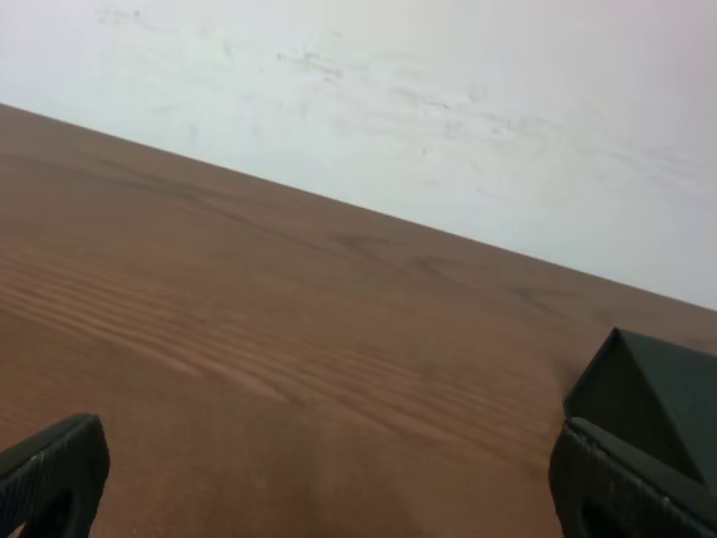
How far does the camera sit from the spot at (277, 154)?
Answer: I'd estimate 628 millimeters.
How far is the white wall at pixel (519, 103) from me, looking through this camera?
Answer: Roughly 574 millimeters from the viewpoint.
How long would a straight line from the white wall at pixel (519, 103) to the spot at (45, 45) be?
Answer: 600 millimeters or so.
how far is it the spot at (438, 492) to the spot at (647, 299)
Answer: About 458 millimeters apart.
